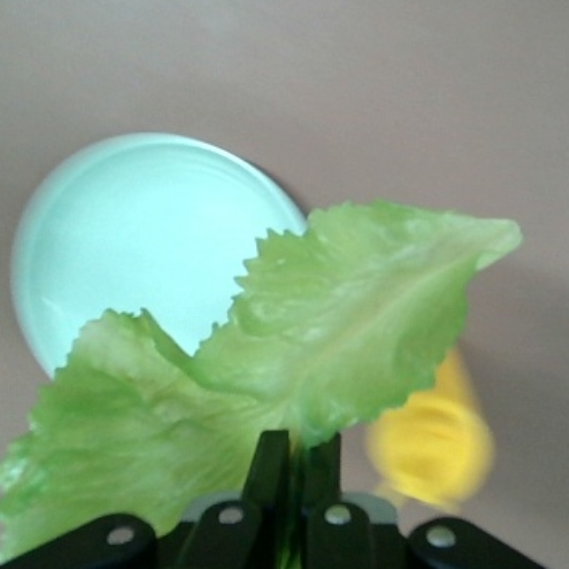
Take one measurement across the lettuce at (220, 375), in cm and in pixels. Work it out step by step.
Actual span ≈ 14.7 cm
Edges: (2, 495), (504, 221)
Apparent span = √((504 − 2)² + (495 − 221)²) = 572 px
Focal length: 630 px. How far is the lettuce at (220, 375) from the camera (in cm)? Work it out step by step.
Depth = focal length × actual span ÷ apparent span = 630 × 14.7 ÷ 572 = 16.2 cm
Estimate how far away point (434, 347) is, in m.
0.165
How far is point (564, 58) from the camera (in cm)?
37.5
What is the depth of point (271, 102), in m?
0.395
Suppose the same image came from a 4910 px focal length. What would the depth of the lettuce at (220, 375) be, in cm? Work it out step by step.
Depth = focal length × actual span ÷ apparent span = 4910 × 14.7 ÷ 572 = 126.2 cm
